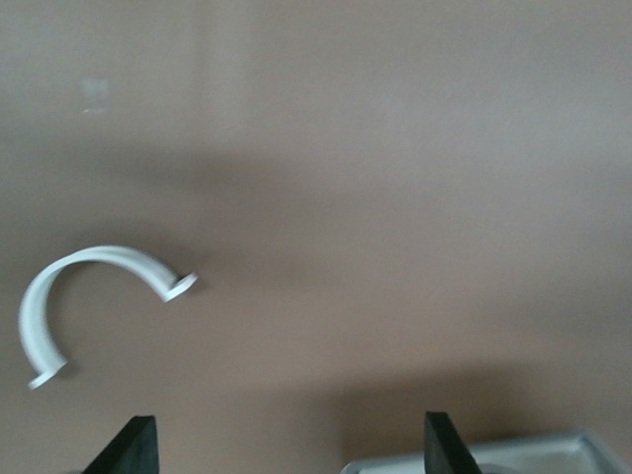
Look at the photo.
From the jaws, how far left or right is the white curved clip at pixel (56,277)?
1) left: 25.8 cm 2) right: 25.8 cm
1)
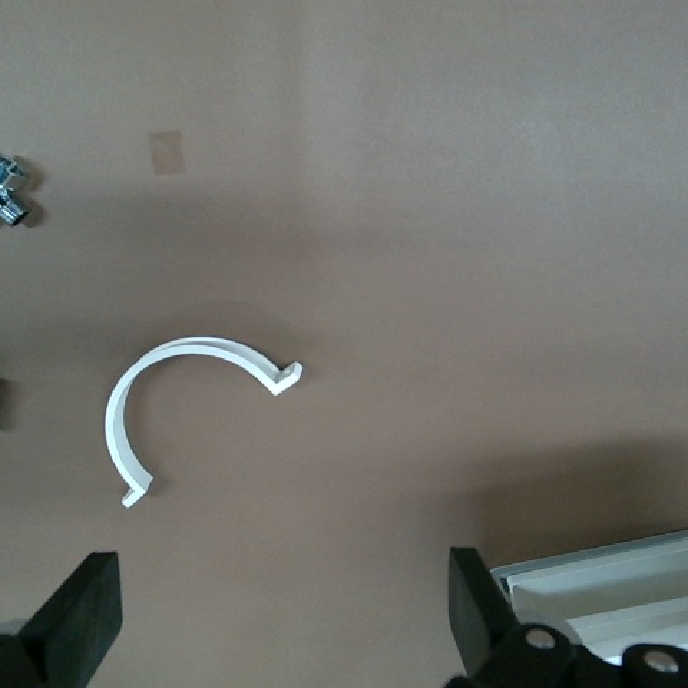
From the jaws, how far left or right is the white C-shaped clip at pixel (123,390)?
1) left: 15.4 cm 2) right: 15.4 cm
1)
